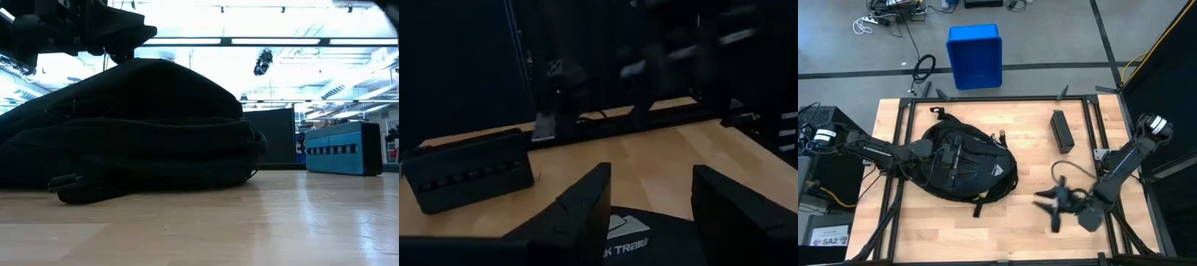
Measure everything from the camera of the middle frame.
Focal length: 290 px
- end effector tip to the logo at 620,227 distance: 107 millimetres.
